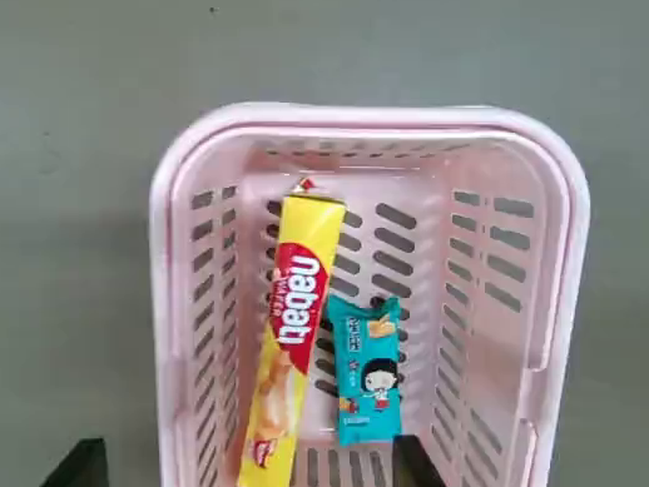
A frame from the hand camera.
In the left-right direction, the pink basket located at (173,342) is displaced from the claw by four centimetres to the left.
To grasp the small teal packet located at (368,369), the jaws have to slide right.
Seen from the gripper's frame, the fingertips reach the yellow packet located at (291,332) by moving one centimetre to the right, zero centimetres up and fourteen centimetres forward.
